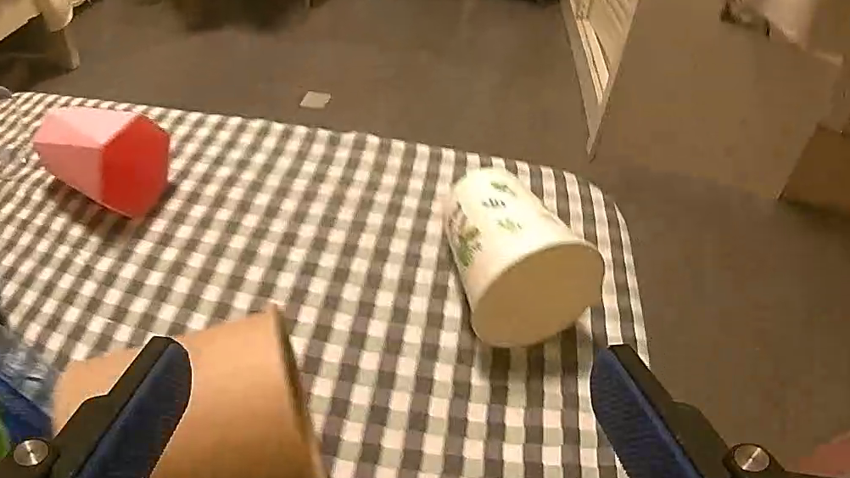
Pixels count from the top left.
Input: Which direction would be a mistaken instruction for sliding from the brown paper cup seen at x=239, y=465 over to the tan paper cup seen at x=531, y=278 in this image, left or right?
Output: Left.
Input: Would a gripper nudging the brown paper cup seen at x=239, y=465 straight to the image's vertical midline push it left or right?
Output: Right.
Input: Leaving out the nearer of the tan paper cup seen at x=531, y=278 and the brown paper cup seen at x=239, y=465 to the camera, is the brown paper cup seen at x=239, y=465 the one left?
Output: No.
